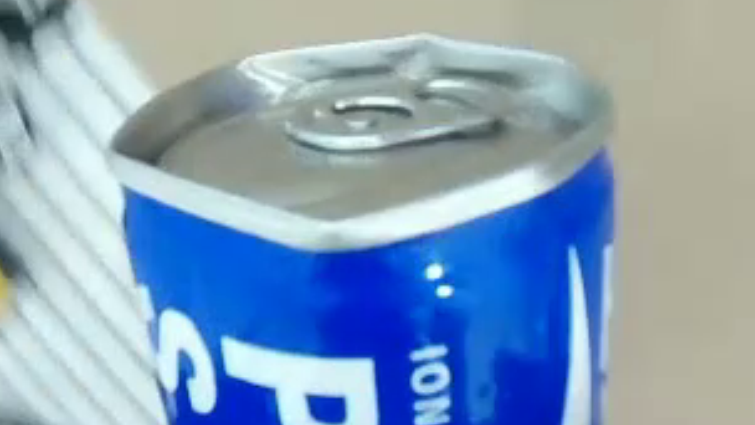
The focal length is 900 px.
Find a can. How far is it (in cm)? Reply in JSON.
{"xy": [371, 222], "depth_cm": 7.2}
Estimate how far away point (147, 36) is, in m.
0.35
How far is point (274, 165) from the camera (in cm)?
8.3
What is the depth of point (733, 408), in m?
0.29
